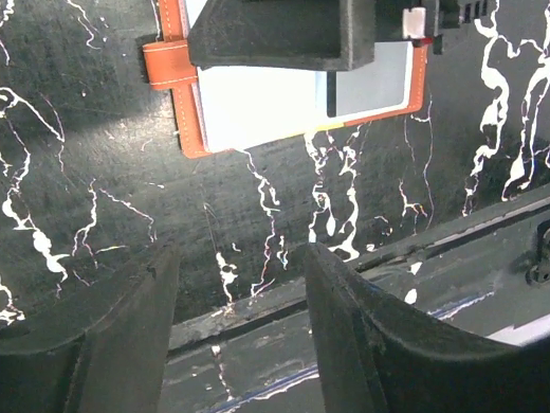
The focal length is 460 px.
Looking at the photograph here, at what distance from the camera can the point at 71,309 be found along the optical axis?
86mm

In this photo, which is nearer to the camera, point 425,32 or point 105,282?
point 105,282

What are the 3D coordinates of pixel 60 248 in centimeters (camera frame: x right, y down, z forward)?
(-12.2, 2.4, 25.3)

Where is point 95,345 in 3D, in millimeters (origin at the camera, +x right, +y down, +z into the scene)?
(-28, 21, 69)

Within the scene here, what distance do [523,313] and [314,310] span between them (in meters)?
0.409

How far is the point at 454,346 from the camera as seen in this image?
2.67 inches

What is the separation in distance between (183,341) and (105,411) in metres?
0.255

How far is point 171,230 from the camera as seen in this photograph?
10.84 inches

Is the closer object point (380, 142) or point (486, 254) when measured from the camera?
point (380, 142)

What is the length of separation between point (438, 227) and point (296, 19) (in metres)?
0.257

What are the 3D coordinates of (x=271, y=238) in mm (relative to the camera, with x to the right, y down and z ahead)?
(-3, 21, 307)

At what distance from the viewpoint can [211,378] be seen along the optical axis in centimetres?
34.4

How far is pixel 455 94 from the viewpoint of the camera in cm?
31.3

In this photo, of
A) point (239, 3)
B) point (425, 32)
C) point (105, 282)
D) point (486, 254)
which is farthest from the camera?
point (486, 254)

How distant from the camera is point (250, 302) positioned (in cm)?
32.4

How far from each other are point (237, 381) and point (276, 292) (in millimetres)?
84

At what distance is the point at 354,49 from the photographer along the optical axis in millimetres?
131

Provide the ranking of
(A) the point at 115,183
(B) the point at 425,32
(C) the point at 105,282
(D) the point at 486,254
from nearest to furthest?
(C) the point at 105,282 < (B) the point at 425,32 < (A) the point at 115,183 < (D) the point at 486,254

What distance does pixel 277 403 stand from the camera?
1.240 feet

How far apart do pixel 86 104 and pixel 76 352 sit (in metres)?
0.191

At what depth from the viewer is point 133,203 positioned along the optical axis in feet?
0.848

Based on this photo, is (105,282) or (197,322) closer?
(105,282)

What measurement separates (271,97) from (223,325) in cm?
16.6
